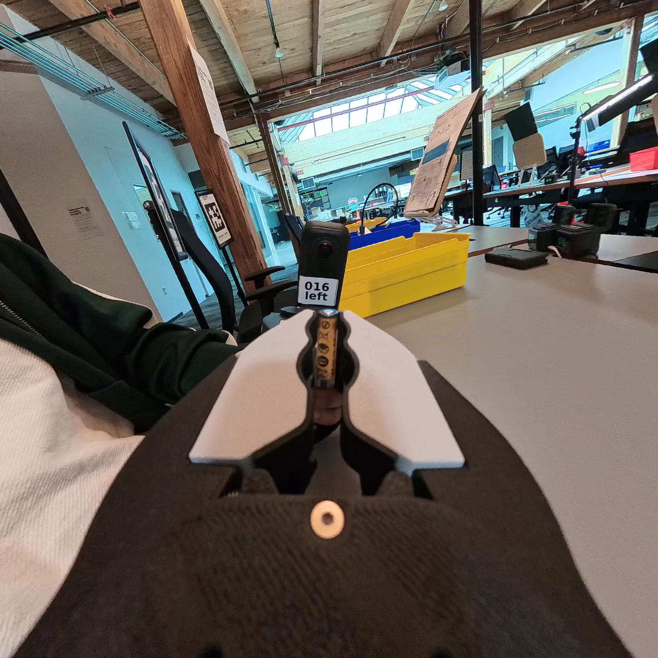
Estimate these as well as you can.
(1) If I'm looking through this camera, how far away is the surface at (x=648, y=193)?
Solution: Around 1484 millimetres.
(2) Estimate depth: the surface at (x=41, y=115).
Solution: Around 2985 millimetres.
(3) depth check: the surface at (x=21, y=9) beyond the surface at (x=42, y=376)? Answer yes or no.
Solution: Yes.
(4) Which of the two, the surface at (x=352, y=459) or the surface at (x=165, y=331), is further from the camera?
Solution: The surface at (x=165, y=331).
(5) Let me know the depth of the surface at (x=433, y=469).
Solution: Around 64 millimetres.
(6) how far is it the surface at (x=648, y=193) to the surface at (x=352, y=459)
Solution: Around 2345 millimetres.
